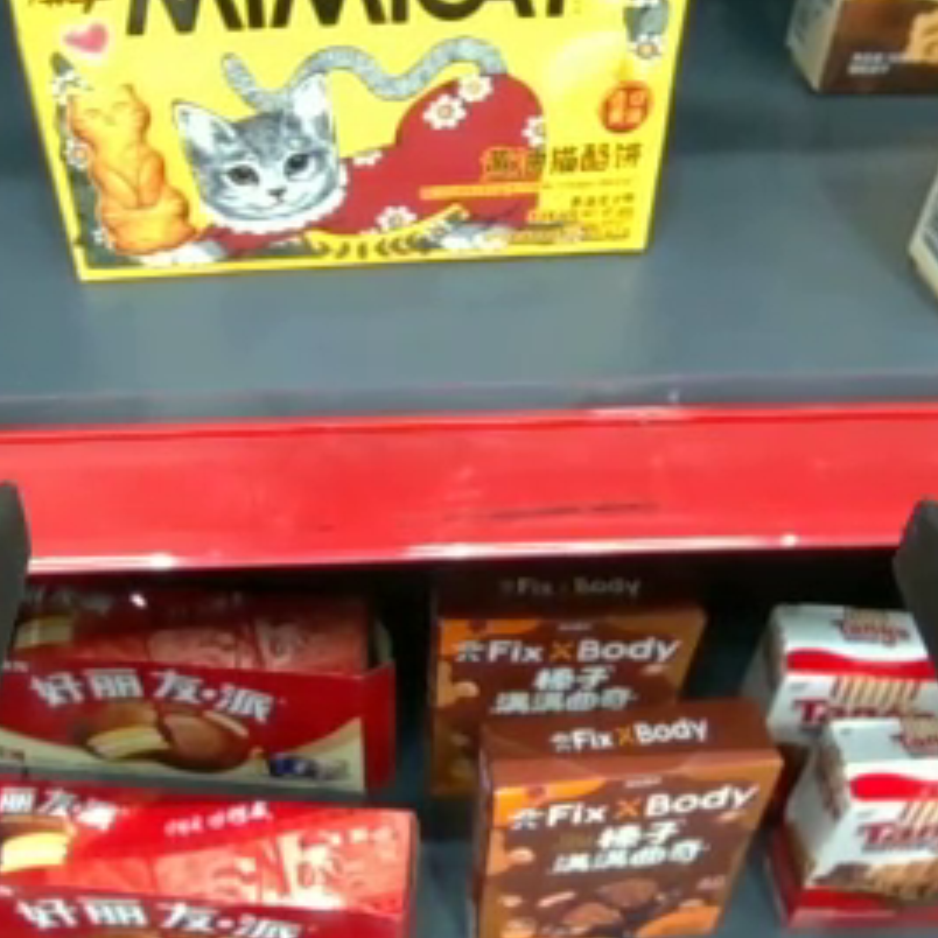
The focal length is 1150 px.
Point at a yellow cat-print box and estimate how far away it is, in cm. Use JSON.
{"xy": [341, 92], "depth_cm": 32.2}
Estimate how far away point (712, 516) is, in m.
0.35
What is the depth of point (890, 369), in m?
0.34
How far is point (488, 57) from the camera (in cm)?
32.2
